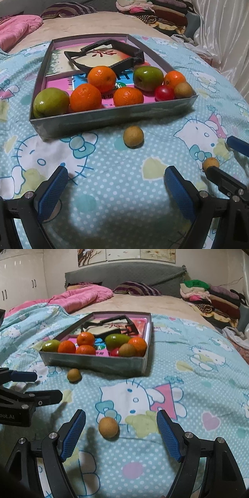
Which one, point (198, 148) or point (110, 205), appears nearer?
point (110, 205)

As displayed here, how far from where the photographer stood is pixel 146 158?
0.135 m

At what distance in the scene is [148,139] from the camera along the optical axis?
151 millimetres

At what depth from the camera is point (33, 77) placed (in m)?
0.190

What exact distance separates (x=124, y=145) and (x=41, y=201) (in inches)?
4.03

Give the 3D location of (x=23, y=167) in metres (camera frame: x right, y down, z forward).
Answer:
(-0.106, 0.044, 0.100)

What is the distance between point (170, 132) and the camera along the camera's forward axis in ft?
0.532

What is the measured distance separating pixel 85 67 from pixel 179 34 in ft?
5.584

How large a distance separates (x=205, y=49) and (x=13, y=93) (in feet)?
5.634

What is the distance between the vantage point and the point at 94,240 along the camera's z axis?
0.074 meters

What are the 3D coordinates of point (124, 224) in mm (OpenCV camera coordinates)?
(2, 88, 89)

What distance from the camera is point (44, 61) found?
18.8cm

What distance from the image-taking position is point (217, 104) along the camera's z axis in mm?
226

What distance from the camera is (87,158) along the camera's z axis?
0.126m

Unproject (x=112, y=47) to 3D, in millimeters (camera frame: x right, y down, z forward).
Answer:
(-28, -191, 279)

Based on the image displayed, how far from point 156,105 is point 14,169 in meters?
0.177

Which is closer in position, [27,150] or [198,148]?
[27,150]

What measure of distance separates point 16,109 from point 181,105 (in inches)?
9.38

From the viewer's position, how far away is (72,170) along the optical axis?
0.380 ft

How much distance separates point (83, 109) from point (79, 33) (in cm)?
45.4

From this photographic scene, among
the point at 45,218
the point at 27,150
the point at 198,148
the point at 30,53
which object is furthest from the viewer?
the point at 30,53

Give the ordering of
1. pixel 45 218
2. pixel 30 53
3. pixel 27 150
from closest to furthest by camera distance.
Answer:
1. pixel 45 218
2. pixel 27 150
3. pixel 30 53

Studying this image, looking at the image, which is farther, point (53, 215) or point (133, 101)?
point (133, 101)
